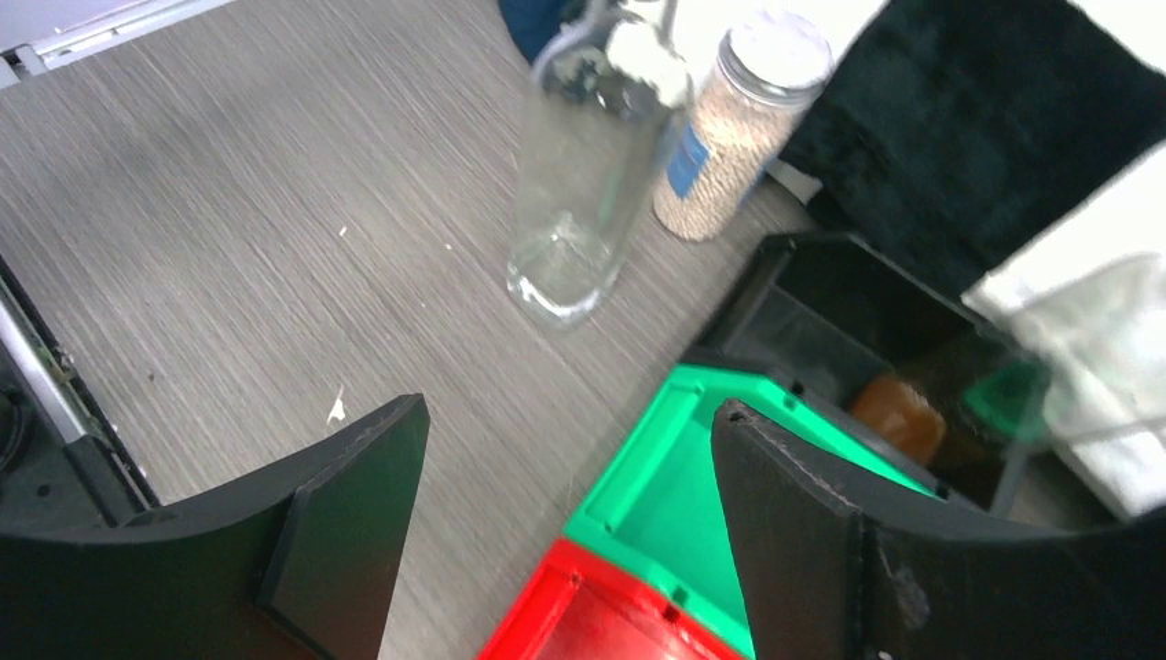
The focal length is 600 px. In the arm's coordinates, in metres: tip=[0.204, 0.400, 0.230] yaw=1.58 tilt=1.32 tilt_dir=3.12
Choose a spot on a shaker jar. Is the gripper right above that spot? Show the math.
Shaker jar: pixel (774, 61)
Going straight down, the gripper lands at: (517, 525)
Error right in the image: about 0.112 m
Error up in the image: about 0.206 m
Image right, in the arm's axes = (cos(yaw), sin(yaw)) = (cos(1.58), sin(1.58)) = (-0.009, 1.000)
Image up, in the arm's axes = (-sin(yaw), cos(yaw)) = (-1.000, -0.009)
Move = error right * image right + error up * image up = 0.112 * (-0.009, 1.000) + 0.206 * (-1.000, -0.009) = (-0.207, 0.110) m
New position = tip + move = (0.204, 0.400) + (-0.207, 0.110) = (-0.003, 0.510) m
Length of the move = sqrt((-0.207)^2 + 0.110^2) = 0.234 m
Lined up (within 0.02 m)? 0.234 >= 0.02, so no
